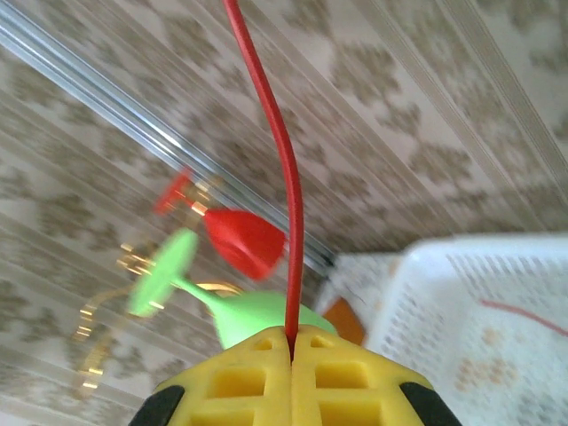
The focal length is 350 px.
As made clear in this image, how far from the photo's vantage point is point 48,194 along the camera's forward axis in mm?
486

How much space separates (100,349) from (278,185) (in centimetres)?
36.4

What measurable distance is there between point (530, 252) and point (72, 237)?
0.562 m

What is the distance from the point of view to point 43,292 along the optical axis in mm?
472

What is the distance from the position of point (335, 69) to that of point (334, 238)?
0.388 meters

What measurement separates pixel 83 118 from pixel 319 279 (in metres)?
0.520

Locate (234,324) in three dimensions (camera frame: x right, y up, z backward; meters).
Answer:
(-0.042, -0.091, -0.283)

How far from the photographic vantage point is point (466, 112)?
30.5cm

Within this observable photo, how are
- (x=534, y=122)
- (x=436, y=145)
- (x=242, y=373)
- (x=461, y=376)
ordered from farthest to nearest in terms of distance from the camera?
(x=461, y=376)
(x=436, y=145)
(x=534, y=122)
(x=242, y=373)

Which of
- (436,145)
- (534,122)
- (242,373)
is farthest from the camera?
(436,145)

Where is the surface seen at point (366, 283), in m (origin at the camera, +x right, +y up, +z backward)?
(0.133, -0.118, -0.579)

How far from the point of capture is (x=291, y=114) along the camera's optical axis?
1.352 ft

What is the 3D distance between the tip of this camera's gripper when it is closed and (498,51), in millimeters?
267

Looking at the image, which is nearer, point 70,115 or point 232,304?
point 232,304

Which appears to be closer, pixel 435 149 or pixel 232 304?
pixel 232 304

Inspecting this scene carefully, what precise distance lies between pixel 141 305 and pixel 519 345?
1.211 ft

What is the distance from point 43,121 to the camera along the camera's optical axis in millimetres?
490

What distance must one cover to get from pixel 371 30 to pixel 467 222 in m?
0.279

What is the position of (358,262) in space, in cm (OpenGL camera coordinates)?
(13.0, -8.9, -62.4)

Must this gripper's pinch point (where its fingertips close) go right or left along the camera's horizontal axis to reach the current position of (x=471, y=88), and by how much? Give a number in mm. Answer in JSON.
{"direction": "right", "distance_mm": 152}

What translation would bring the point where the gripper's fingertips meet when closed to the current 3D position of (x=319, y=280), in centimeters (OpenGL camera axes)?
(6.9, -10.9, -64.2)

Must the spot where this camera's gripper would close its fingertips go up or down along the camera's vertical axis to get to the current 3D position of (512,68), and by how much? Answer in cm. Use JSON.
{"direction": "up", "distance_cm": 14.3}

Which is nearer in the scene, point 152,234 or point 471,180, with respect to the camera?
point 471,180

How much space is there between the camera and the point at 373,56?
0.297m

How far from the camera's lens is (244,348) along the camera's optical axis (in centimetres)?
7.8

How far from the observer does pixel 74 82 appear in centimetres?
50.2

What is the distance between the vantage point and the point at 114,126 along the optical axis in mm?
542
